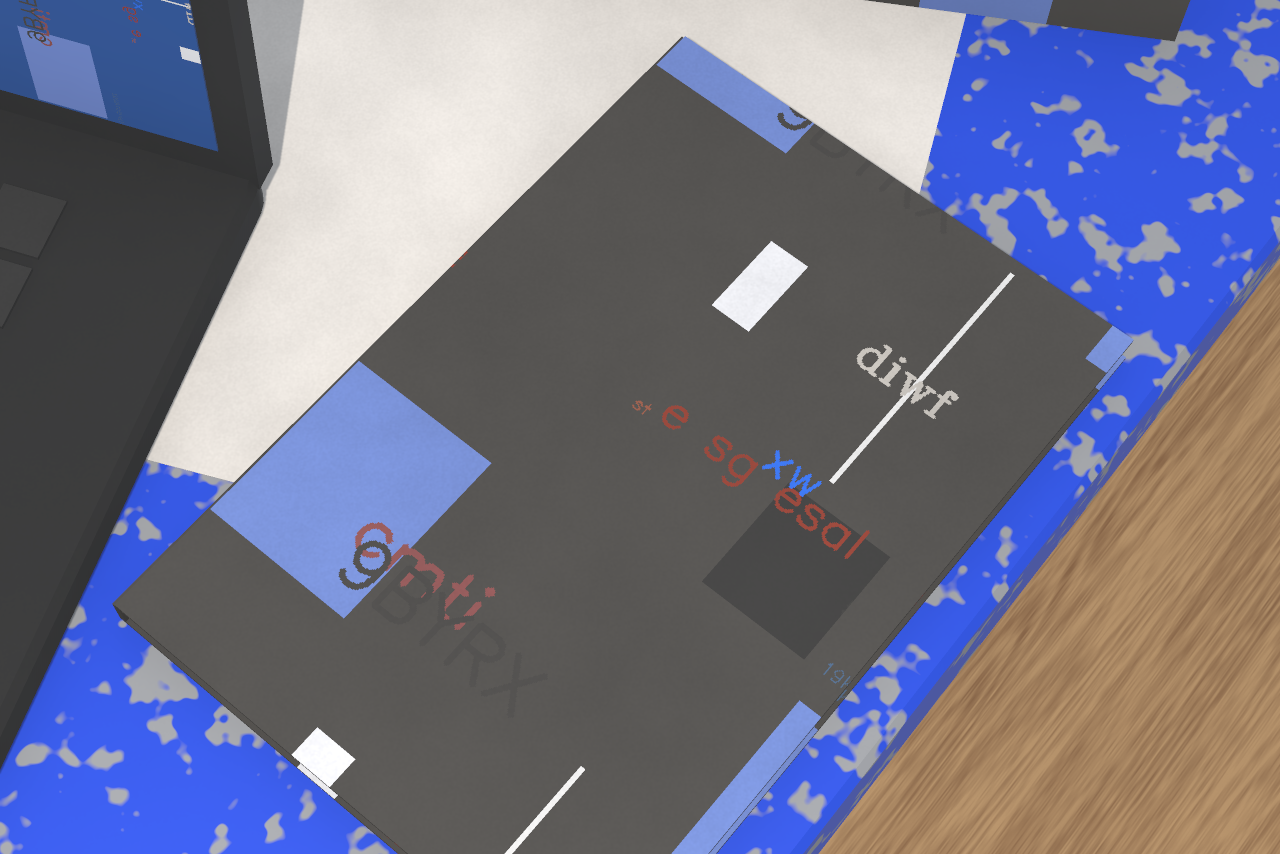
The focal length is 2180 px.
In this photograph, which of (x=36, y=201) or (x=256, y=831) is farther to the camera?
(x=36, y=201)

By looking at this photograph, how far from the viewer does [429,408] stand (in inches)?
19.22

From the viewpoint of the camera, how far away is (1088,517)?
4.127 ft

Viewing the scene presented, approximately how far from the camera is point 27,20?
486mm

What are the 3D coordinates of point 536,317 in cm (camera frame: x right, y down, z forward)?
(-2.4, -2.5, 49.9)

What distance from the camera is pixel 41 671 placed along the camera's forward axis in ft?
1.527

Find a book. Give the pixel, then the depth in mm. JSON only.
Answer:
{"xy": [628, 487], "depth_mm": 480}

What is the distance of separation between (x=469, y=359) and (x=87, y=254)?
9.2 centimetres

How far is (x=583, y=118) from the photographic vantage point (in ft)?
1.752

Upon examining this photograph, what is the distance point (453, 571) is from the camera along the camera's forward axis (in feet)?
1.545

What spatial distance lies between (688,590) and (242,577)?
0.096 m

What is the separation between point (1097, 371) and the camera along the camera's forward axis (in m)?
0.493

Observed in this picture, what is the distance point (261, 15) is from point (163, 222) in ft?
0.232

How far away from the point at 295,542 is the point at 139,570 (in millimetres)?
37

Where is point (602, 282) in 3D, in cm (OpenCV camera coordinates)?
(-0.9, -3.3, 50.3)

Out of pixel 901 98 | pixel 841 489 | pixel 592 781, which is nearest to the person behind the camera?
pixel 592 781

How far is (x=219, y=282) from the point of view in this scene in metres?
0.504

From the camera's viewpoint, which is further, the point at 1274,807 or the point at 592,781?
the point at 1274,807
